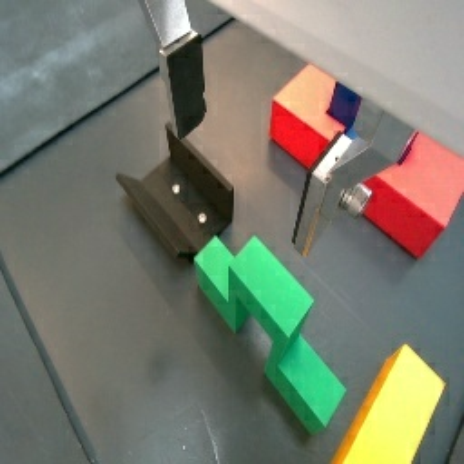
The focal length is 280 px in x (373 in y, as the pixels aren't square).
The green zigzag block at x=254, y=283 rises 100mm from the table.
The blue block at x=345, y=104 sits 343mm from the camera.
